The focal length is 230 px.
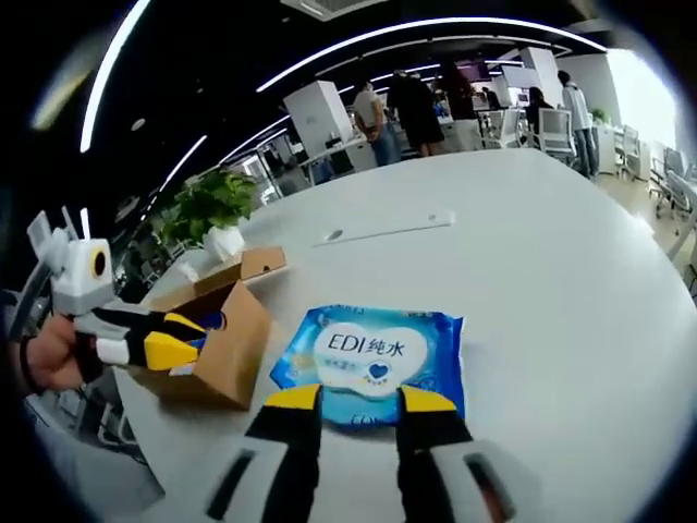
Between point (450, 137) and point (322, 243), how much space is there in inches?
102.21

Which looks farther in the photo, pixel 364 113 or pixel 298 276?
pixel 364 113

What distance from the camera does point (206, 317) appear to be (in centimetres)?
32.6

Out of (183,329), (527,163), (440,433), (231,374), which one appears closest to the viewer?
(440,433)

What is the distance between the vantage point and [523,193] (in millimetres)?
376

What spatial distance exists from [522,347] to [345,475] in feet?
0.648

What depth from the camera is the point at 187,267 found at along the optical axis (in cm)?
67.3

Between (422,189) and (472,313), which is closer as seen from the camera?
(472,313)

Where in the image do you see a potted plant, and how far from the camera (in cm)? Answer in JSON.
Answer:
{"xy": [212, 207], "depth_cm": 57.8}

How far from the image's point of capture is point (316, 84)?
387.3 centimetres

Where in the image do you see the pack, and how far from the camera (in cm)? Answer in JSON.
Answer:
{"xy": [370, 361], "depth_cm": 19.2}

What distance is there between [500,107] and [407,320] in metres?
4.400

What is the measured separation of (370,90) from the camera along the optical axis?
6.432ft

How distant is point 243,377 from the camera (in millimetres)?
238

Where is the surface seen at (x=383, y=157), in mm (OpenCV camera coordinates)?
(305, -1473, 2465)

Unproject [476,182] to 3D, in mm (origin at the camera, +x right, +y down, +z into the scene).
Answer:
(294, -244, 481)

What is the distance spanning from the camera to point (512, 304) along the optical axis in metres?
0.212

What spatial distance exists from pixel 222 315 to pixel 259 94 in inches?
223.12

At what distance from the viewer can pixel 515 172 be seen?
46.6 centimetres
